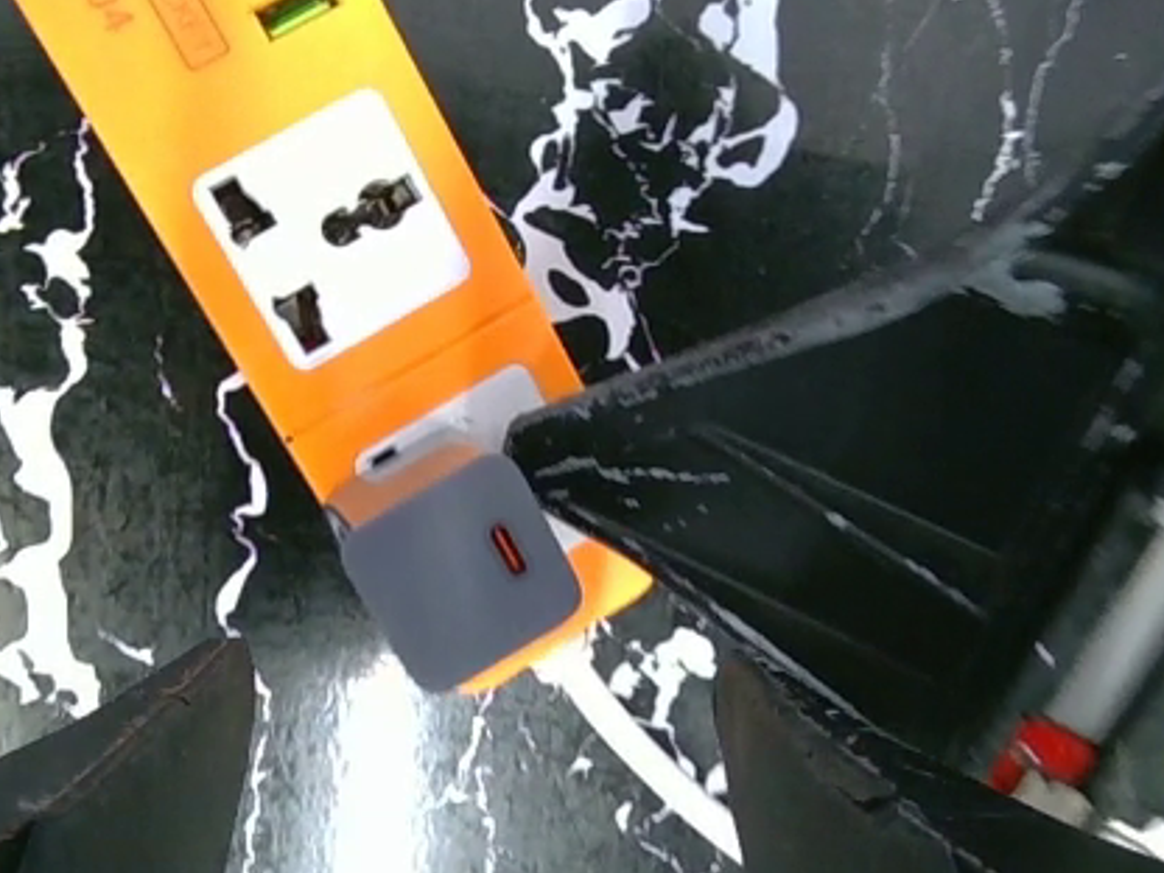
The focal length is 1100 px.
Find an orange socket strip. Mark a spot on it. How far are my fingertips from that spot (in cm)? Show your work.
Where the fingertips would meet: pixel (485, 678), depth ≈ 14.9 cm
Orange socket strip: pixel (205, 9), depth ≈ 16.3 cm
Ahead = object depth - fingertip depth = 16.3 - 14.9 = 1.4 cm
Right of the fingertips ≈ -4.2 cm
Down from the fingertips ≈ -9.9 cm
Distance = √(ahead² + right² + down²) = √(1.4² + (-4.2)² + (-9.9)²) = 10.8 cm
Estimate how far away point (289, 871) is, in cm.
22.2
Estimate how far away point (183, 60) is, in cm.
16.4
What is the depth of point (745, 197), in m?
0.221
